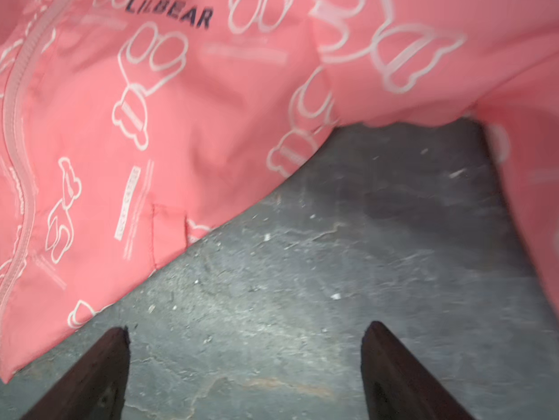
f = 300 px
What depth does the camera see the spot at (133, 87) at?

6 in.

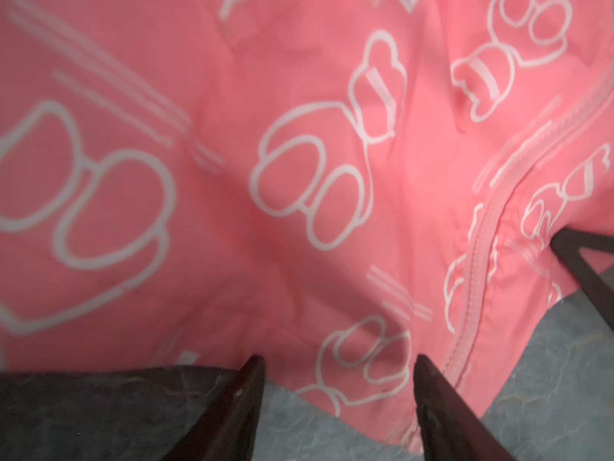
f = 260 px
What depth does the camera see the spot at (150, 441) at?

3 in.

